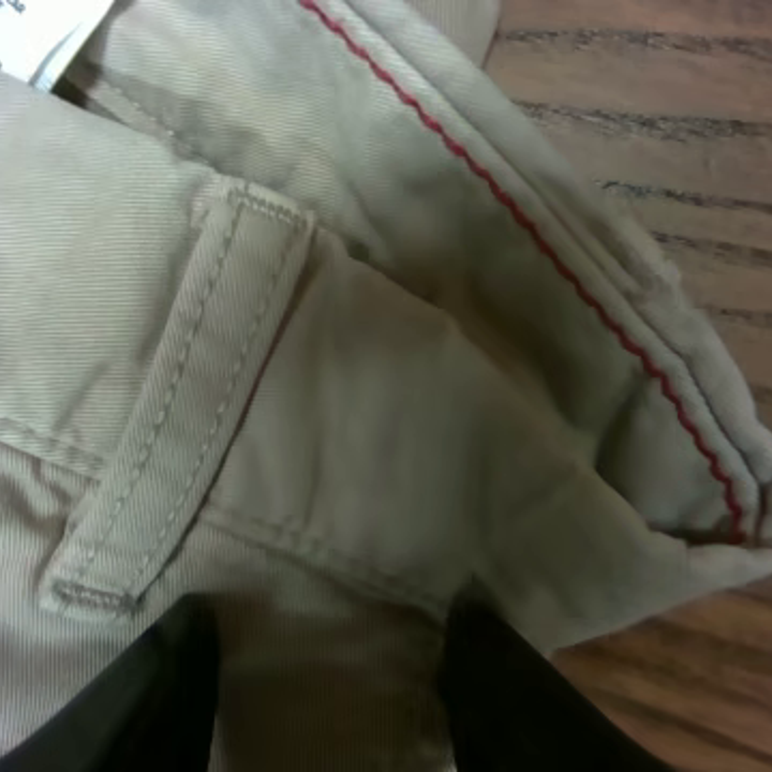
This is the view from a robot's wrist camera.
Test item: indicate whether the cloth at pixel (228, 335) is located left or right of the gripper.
Confirmed: left.
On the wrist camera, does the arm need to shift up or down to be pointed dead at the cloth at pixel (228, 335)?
Up, as the camera sees it.
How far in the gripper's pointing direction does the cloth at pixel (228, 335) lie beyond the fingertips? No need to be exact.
2 cm from the fingertips.
